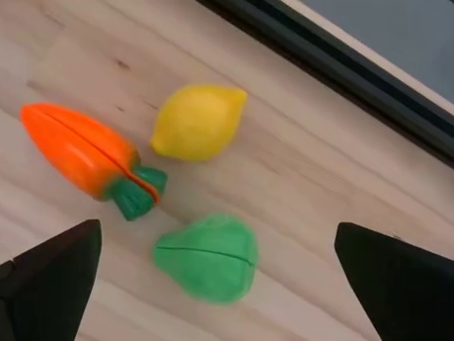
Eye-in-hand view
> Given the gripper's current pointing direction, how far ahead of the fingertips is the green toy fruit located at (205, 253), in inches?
2.0
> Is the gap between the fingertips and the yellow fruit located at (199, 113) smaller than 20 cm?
yes
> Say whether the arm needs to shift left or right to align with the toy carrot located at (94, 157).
left
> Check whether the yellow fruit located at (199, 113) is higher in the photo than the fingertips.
yes
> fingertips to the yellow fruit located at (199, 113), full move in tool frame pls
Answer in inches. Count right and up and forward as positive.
(-0.1, 1.1, 3.3)
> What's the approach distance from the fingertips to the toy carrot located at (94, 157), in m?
0.071
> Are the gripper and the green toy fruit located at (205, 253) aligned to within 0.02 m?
no
